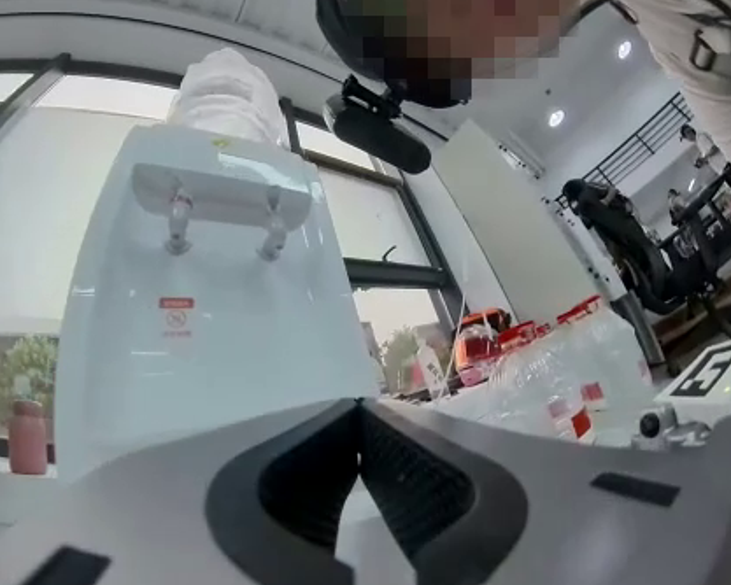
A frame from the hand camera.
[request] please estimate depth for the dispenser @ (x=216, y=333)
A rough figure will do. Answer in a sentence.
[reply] The dispenser @ (x=216, y=333) appears at a camera distance of 9in.
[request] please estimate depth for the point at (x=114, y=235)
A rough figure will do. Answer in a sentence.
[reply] The point at (x=114, y=235) appears at a camera distance of 8in.
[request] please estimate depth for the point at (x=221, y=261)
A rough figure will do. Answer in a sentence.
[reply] The point at (x=221, y=261) appears at a camera distance of 11in.
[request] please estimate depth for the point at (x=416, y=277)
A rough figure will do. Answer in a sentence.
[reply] The point at (x=416, y=277) appears at a camera distance of 58in.
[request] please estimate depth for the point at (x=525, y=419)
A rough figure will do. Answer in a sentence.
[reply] The point at (x=525, y=419) appears at a camera distance of 24in.
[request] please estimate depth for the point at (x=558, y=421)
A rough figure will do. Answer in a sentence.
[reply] The point at (x=558, y=421) appears at a camera distance of 22in.
